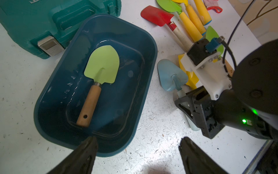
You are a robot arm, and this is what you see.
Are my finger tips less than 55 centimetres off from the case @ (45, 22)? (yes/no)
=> Yes.
